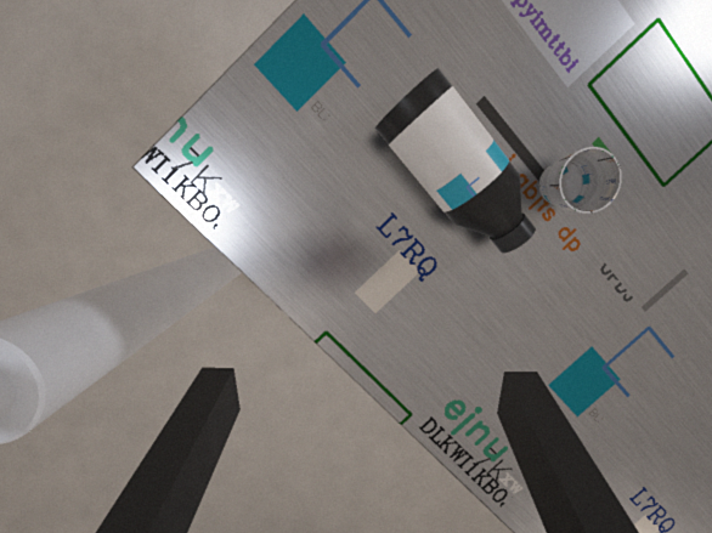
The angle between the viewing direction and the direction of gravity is 9°.
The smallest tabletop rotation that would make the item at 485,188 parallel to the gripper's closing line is 48°.
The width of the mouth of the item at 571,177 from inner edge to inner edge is 4.4 cm.
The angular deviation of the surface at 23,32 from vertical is 90°.
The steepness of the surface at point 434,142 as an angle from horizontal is 23°.
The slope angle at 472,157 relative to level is 3°.
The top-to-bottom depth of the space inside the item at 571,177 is 3.6 cm.
